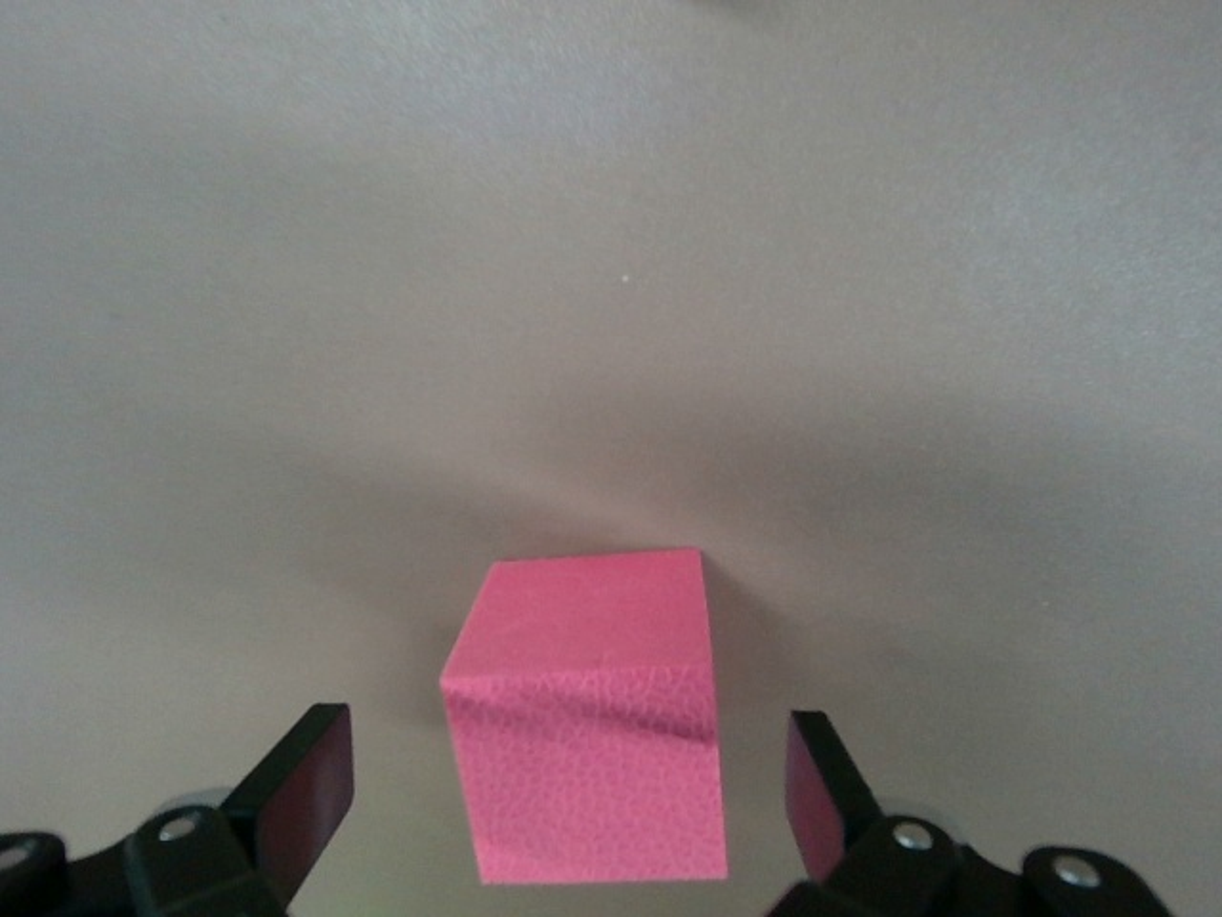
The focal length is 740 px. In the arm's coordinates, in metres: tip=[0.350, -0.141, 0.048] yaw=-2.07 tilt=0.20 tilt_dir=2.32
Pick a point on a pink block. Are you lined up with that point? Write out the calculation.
Pink block: pixel (579, 669)
Spot straight below the gripper: (570, 744)
Offset right in the picture ≈ 0.002 m
Offset up in the picture ≈ 0.018 m
Picture right, in the arm's axes = (cos(yaw), sin(yaw)) = (cos(-2.07), sin(-2.07)) = (-0.479, -0.878)
Picture up, in the arm's axes = (-sin(yaw), cos(yaw)) = (0.878, -0.479)
Move = offset right × picture right + offset up × picture up = 0.002 × (-0.479, -0.878) + 0.018 × (0.878, -0.479) = (0.015, -0.010) m
Goal = tip + move = (0.350, -0.141) + (0.015, -0.010) = (0.365, -0.151) m
Length of the move = √(0.015² + (-0.010)²) = 0.018 m
Lined up (within 0.02 m)? 0.018 < 0.02, so yes
